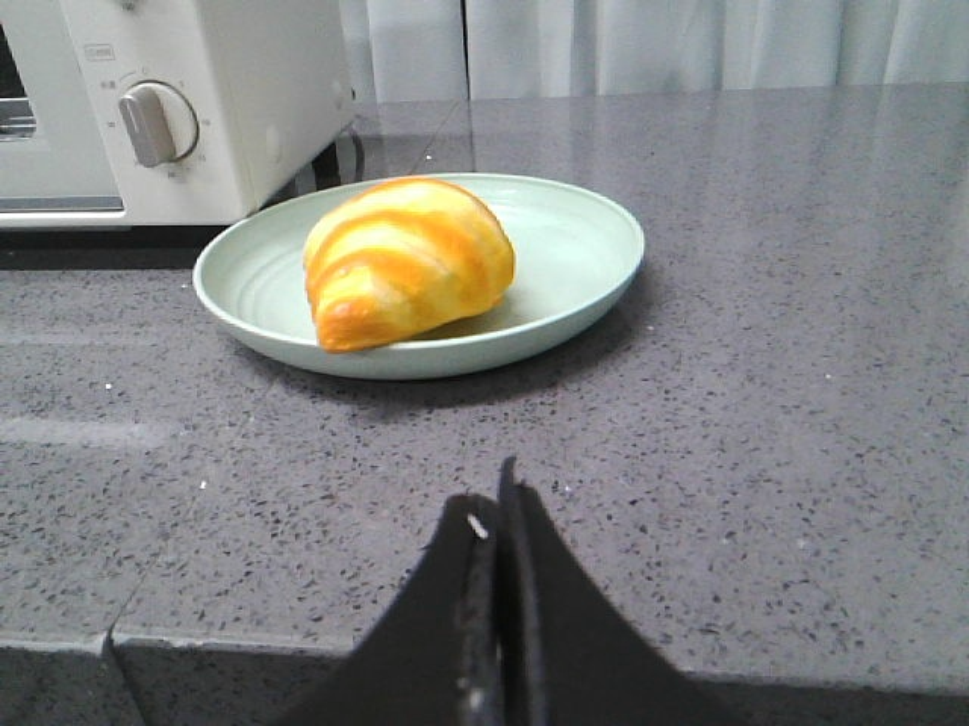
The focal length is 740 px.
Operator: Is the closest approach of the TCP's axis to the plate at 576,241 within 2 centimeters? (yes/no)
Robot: No
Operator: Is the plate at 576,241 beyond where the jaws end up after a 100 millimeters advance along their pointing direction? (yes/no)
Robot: Yes
